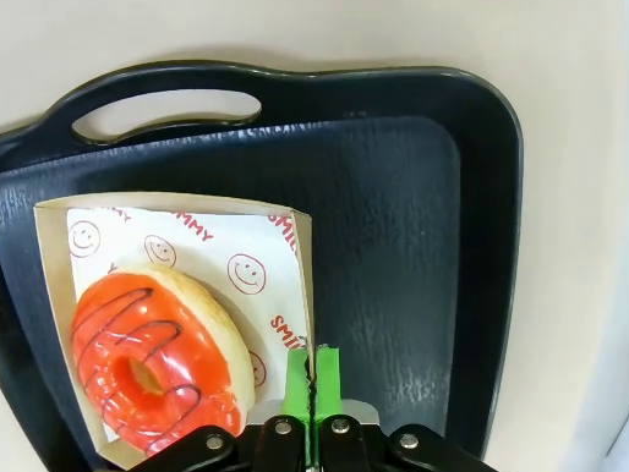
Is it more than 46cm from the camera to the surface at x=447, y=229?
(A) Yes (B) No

B

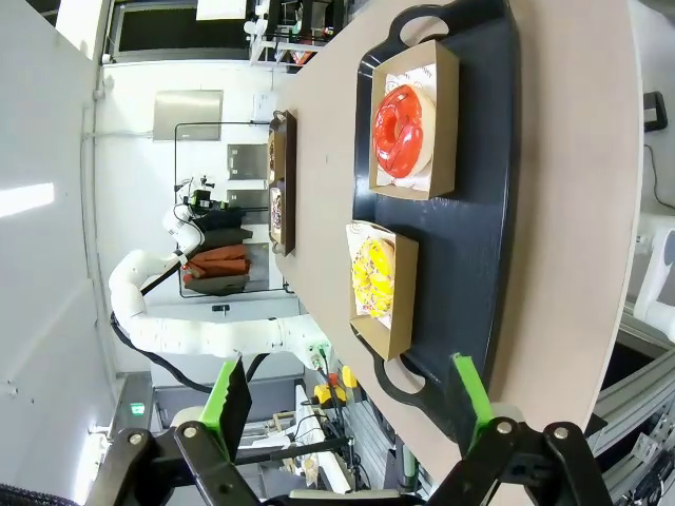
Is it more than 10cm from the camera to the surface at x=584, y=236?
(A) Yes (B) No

A

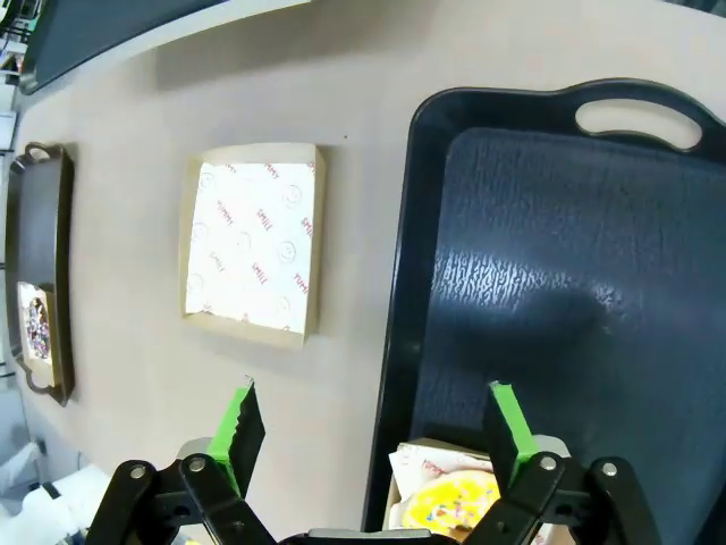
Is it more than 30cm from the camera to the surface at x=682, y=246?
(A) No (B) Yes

A

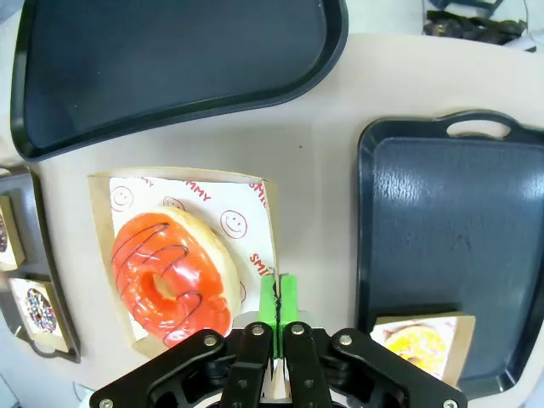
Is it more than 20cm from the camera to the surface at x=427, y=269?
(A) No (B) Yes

B

